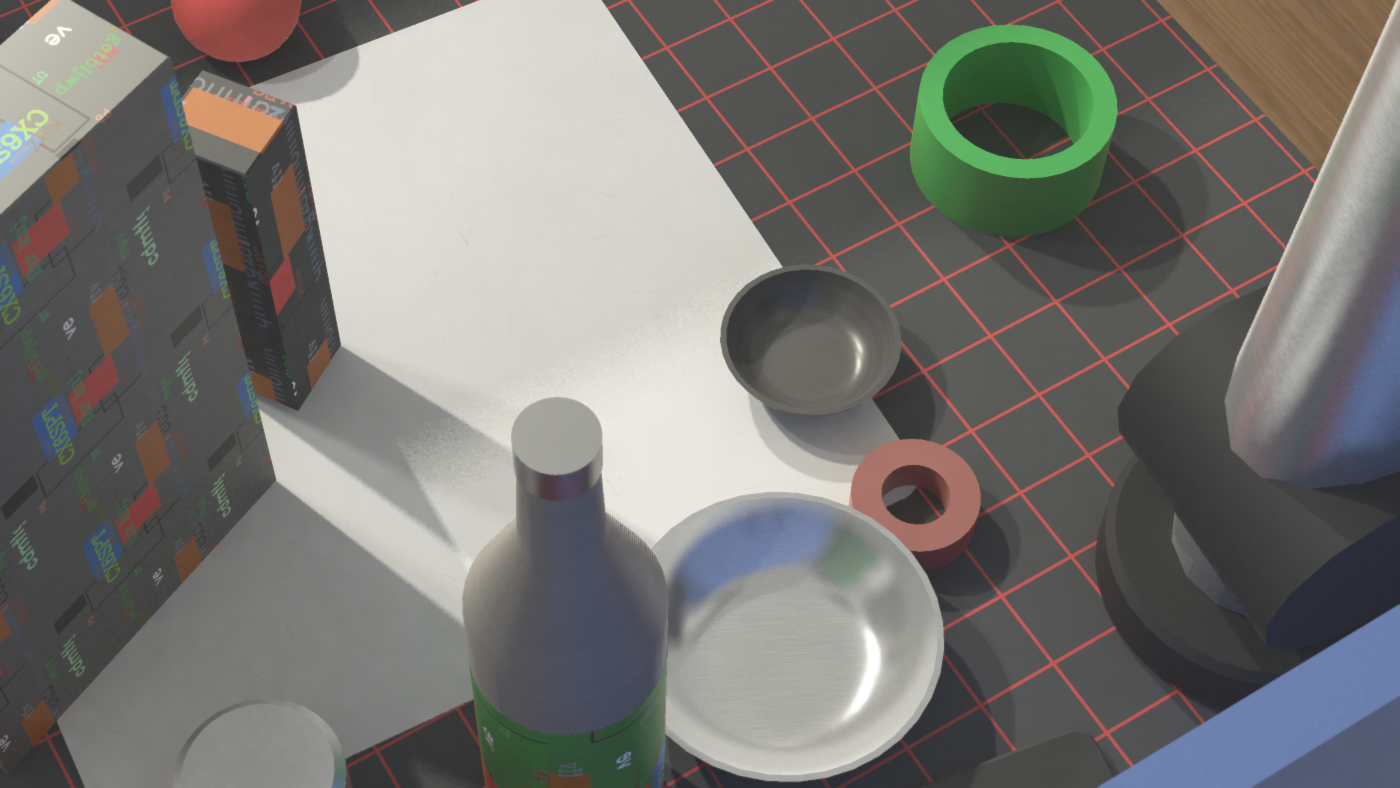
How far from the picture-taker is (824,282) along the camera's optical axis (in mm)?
1157

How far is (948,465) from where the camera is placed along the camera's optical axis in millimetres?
1101

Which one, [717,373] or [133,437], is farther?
[717,373]

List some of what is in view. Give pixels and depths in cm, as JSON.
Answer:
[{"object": "bowl", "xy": [794, 636], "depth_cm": 106.8}]

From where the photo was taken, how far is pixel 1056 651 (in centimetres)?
107.3

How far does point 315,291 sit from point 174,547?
13.5 cm

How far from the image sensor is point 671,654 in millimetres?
1055

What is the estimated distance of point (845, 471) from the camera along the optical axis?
44.10 inches

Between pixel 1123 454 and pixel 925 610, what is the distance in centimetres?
14.7

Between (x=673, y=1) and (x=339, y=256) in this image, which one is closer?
(x=339, y=256)

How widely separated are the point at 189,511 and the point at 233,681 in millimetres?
78

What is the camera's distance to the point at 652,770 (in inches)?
37.63

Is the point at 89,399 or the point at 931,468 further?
the point at 931,468

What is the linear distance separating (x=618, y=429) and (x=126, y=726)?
0.265m

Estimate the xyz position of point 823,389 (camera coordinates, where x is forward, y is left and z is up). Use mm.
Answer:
(1140, -60, 2)

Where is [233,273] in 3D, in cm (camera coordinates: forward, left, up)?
(104.9, 20.7, 5.3)

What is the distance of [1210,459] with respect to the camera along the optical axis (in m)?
0.981

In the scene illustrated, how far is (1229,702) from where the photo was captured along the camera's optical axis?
1.051 metres
